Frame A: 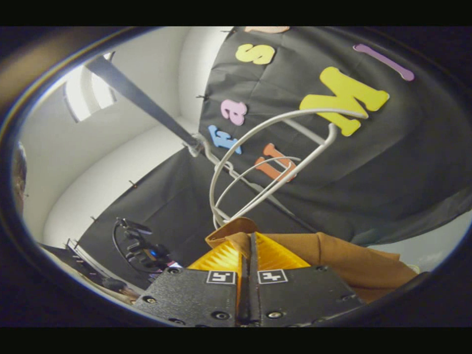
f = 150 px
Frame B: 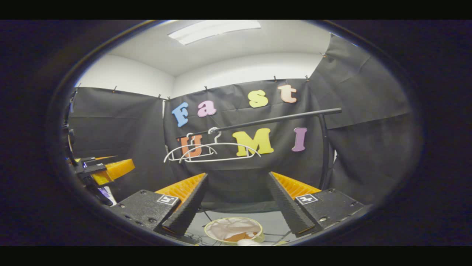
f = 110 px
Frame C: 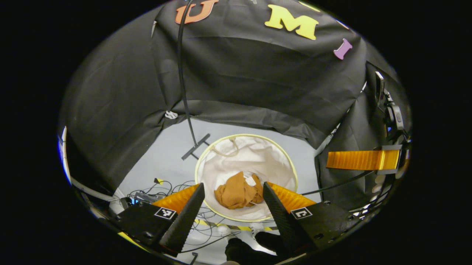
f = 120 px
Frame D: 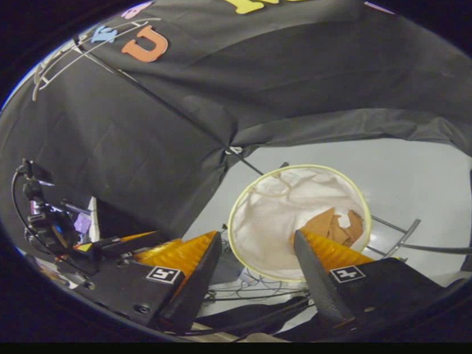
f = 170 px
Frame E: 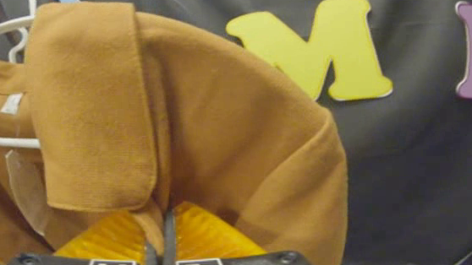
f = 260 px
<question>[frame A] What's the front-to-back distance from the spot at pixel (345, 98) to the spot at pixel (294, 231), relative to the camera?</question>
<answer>59.0cm</answer>
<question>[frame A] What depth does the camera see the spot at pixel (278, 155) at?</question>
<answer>90.3cm</answer>
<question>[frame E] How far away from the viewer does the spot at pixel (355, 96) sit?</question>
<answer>52.7cm</answer>
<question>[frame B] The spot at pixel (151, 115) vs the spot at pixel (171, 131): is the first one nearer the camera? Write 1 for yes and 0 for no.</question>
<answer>1</answer>
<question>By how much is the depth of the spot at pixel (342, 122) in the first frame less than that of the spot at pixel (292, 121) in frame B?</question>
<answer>46.1cm</answer>
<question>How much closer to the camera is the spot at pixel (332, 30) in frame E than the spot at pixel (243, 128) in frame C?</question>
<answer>63.1cm</answer>
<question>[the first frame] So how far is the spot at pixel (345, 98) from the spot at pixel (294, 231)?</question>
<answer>101.1cm</answer>
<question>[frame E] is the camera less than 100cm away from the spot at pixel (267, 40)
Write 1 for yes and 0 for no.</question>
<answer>1</answer>
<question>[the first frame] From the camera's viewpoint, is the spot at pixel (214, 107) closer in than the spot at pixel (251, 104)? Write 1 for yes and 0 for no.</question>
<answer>0</answer>
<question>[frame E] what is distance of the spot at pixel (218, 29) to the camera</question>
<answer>59.4cm</answer>
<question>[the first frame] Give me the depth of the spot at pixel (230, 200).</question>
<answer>114.7cm</answer>
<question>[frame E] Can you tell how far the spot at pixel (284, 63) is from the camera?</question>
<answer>56.7cm</answer>
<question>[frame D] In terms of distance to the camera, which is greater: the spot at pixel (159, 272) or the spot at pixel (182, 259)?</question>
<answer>The spot at pixel (182, 259)</answer>
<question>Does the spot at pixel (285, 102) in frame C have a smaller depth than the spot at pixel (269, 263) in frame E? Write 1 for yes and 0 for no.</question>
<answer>0</answer>
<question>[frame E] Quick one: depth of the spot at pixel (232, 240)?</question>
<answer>10.0cm</answer>
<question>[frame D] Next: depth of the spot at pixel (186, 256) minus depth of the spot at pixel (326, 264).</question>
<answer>2.1cm</answer>
